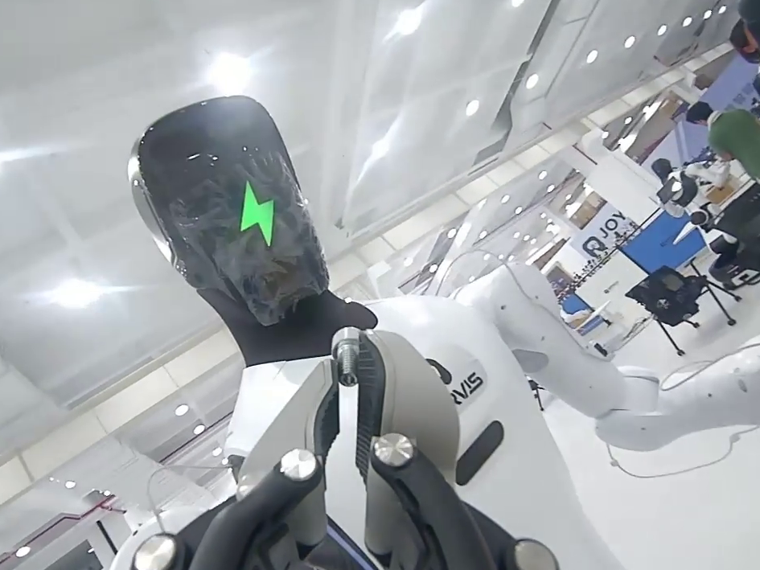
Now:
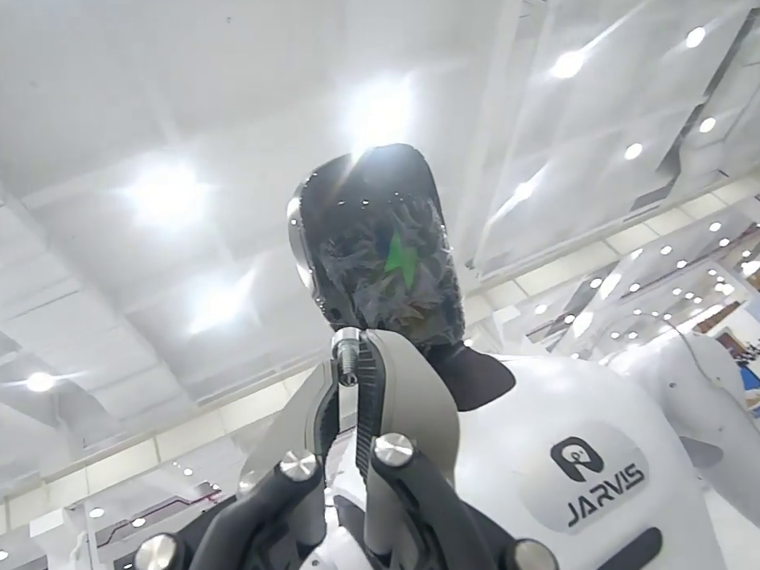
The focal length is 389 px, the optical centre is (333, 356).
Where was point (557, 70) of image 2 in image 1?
[399, 26]
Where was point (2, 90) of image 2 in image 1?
out of view
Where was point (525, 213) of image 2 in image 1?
[379, 171]
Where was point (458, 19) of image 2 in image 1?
out of view
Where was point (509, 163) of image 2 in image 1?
[359, 122]
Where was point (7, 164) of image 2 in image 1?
out of view
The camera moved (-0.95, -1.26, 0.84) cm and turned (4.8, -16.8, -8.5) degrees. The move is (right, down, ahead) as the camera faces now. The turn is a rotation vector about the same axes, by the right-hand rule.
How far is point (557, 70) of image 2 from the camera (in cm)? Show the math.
Same point in image 1: (399, 26)
Lens distortion: too large to triangulate
Depth by eye ≈ 341.9 cm
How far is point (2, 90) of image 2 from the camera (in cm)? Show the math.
Same point in image 1: out of view, so can't triangulate
Depth by eye ≈ 247.4 cm
